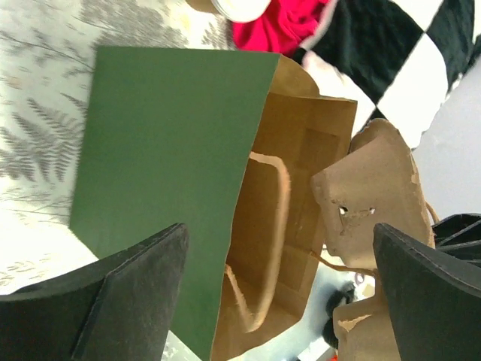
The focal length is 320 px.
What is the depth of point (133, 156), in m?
0.288
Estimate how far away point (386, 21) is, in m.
0.502
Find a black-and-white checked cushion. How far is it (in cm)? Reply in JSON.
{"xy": [390, 52], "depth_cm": 49.9}
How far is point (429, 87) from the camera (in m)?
0.543
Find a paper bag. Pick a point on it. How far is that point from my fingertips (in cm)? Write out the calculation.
Where the fingertips would meet: pixel (282, 224), depth ≈ 14.9 cm
Paper bag: pixel (195, 110), depth ≈ 23.4 cm
Ahead = object depth − fingertip depth = 23.4 − 14.9 = 8.5 cm
Right of the fingertips ≈ -6.4 cm
Down from the fingertips ≈ -7.2 cm
Distance = √(ahead² + right² + down²) = √(8.5² + (-6.4)² + (-7.2)²) = 12.8 cm
